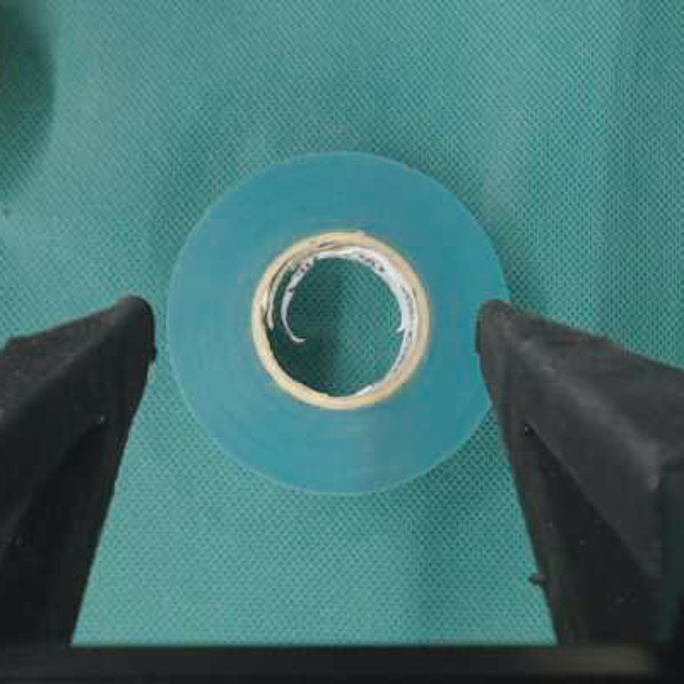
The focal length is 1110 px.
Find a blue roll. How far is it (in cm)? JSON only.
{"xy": [365, 209], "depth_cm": 23.3}
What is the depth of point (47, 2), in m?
0.251
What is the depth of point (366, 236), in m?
0.233
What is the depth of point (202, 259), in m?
0.229
